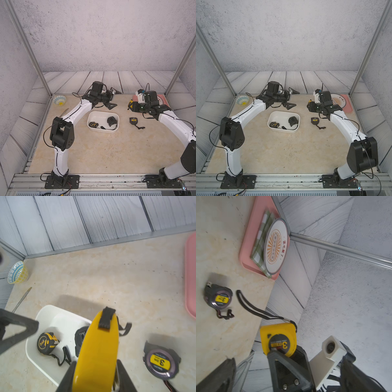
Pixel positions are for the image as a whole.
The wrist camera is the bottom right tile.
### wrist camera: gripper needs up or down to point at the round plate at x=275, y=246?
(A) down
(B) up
B

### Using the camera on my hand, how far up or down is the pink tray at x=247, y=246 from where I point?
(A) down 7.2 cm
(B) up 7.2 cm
B

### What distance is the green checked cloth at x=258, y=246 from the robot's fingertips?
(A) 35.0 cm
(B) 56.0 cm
A

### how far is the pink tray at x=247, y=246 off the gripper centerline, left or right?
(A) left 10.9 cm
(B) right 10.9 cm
A

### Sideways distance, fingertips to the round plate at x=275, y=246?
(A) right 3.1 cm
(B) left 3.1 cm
B

